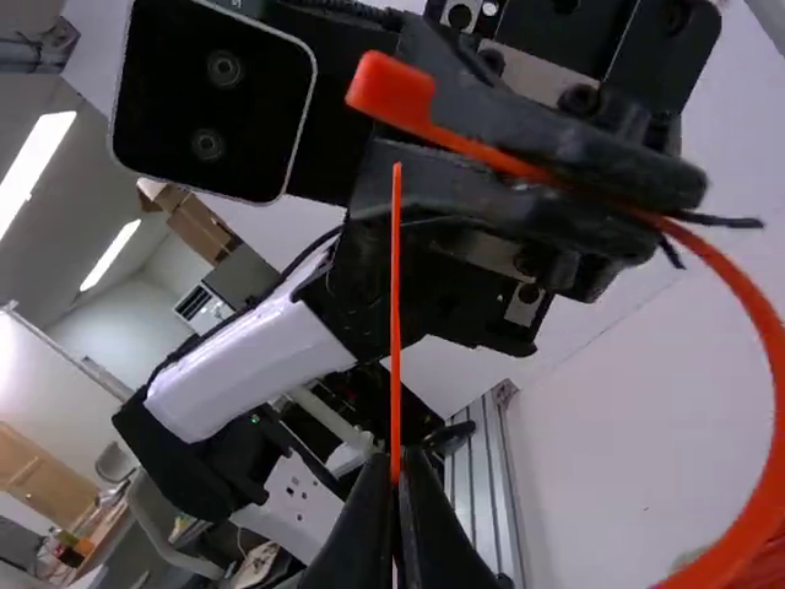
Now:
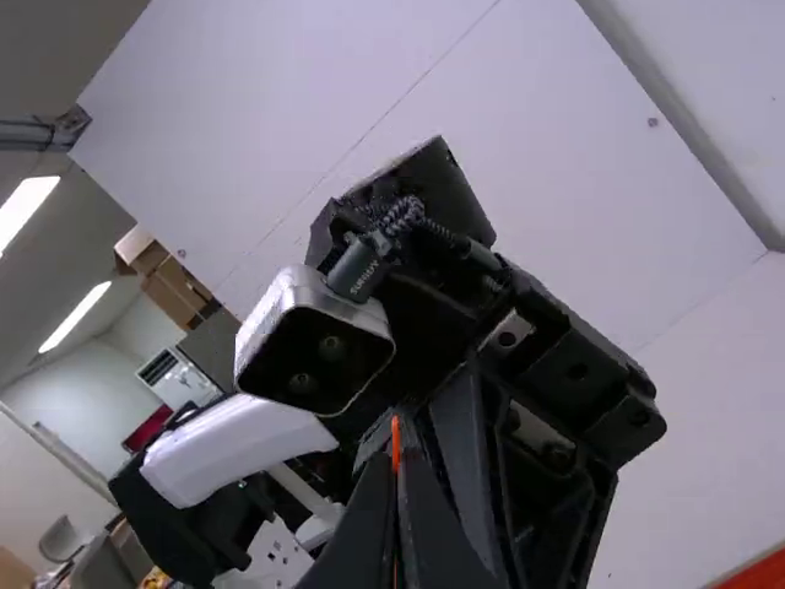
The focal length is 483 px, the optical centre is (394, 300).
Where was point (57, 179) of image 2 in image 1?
[73, 115]
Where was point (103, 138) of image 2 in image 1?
[95, 55]
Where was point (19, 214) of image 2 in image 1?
[41, 152]
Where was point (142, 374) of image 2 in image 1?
[179, 310]
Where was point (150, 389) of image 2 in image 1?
[187, 324]
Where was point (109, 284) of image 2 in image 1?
[139, 222]
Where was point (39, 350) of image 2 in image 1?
[80, 288]
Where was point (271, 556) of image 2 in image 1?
[290, 491]
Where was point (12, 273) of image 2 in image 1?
[44, 213]
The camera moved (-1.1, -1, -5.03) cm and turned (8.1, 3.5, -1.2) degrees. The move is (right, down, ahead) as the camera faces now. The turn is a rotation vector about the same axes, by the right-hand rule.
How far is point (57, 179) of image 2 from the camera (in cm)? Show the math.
In image 1: (73, 115)
Lens distortion: small
Without the rotation = (73, 115) rotated by (-8.1, -3.5, 1.2) degrees = (48, 177)
Disparity in x = 48 - 57 = -9 px, too small to triangulate
Depth: about 286.8 cm
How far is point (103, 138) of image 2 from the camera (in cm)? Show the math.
In image 1: (95, 55)
Lens distortion: small
Without the rotation = (95, 55) rotated by (-8.1, -3.5, 1.2) degrees = (77, 122)
Disparity in x = 77 - 103 = -26 px
Pixels from centre = 77 - 394 = -317 px
Depth = (focal length * move right - pixels from centre * move ahead) / disparity = (483 * (-1.1) - (-317) * (-5.03)) / (-26) = (-531.3 - 1594.51) / (-26) = -2125.81 / (-26) = 81.8 cm
